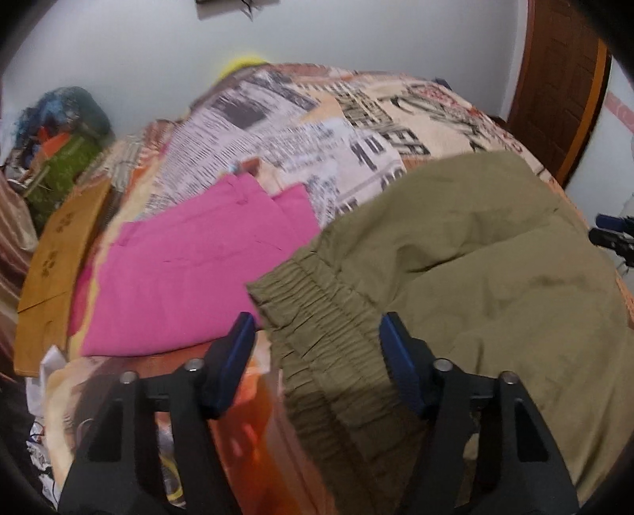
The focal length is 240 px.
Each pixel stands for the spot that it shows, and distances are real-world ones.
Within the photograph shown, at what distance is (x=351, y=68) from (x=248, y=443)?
5.295ft

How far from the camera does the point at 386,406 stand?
0.294ft

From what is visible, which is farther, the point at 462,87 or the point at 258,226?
the point at 462,87

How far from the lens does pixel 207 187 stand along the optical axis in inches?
12.61

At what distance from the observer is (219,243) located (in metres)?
0.212

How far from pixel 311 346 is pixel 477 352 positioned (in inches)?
3.35

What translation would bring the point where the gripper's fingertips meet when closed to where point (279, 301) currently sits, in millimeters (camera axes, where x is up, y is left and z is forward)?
(8, 22, 7)

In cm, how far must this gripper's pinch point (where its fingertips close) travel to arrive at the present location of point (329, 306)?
1.0

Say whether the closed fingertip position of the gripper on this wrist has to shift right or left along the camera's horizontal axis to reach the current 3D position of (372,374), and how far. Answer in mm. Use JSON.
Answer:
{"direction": "right", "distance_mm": 26}

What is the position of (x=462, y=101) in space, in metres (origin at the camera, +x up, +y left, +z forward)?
(0.350, -0.328, 0.396)

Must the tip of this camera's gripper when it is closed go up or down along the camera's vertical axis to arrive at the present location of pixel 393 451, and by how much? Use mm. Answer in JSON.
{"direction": "down", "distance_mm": 48}

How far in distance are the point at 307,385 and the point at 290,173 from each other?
0.777ft

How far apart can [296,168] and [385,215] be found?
0.504 ft

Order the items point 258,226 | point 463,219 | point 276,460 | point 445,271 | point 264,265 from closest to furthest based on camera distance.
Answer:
point 276,460
point 445,271
point 463,219
point 264,265
point 258,226

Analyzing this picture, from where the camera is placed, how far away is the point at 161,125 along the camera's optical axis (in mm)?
615

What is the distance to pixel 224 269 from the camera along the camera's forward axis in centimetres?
19.5

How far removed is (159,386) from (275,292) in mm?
88

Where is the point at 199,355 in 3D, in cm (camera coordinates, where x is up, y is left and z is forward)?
(-7.4, 8.7, 15.5)

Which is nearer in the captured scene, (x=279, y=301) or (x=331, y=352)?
(x=331, y=352)

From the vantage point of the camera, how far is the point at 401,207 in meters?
0.172

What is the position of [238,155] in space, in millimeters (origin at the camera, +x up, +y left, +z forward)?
(154, 122, 340)

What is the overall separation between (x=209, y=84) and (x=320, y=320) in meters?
1.437

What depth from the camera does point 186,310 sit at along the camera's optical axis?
6.75 inches

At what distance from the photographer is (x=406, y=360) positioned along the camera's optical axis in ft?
0.243

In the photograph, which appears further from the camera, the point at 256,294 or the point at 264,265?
the point at 264,265

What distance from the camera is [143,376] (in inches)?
5.10

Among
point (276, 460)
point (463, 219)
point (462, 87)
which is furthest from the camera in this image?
point (462, 87)
